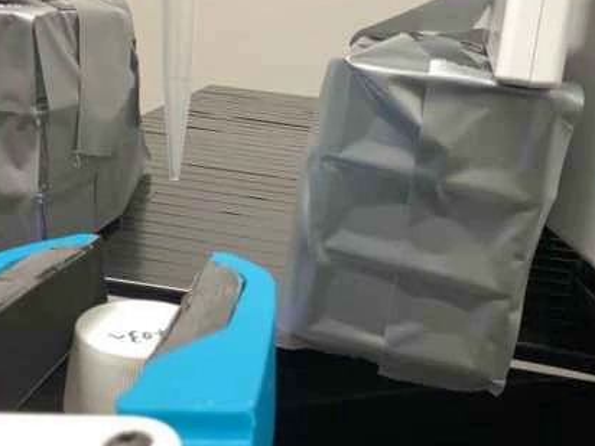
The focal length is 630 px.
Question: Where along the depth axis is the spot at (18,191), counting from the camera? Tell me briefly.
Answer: About 28.2 centimetres from the camera.

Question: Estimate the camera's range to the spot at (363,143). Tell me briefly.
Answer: It's about 21.9 centimetres away.

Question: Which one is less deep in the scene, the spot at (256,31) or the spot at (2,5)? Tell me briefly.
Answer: The spot at (2,5), it seems.

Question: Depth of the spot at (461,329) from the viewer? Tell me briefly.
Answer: The camera is 23.9 centimetres from the spot at (461,329).

